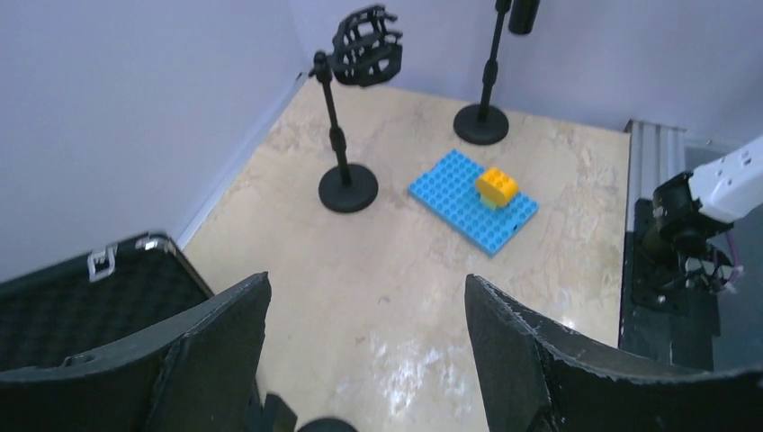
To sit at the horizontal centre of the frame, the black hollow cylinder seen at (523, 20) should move left.
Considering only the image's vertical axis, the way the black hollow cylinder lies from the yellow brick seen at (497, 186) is up.
